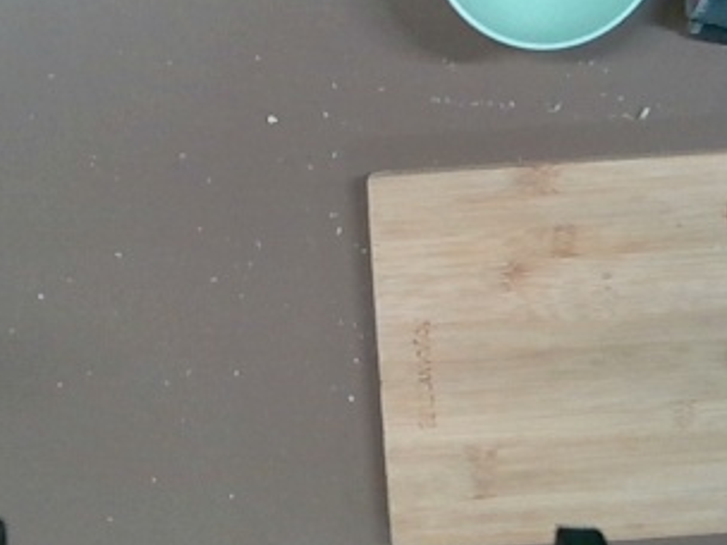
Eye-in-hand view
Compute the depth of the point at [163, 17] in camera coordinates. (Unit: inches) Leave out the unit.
20.2
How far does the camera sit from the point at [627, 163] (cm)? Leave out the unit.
51.9
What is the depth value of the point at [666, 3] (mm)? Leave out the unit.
508
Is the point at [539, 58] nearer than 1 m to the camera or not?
Yes.
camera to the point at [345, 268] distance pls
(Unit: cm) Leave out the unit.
55.1
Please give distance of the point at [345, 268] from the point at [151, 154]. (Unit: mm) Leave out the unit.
132
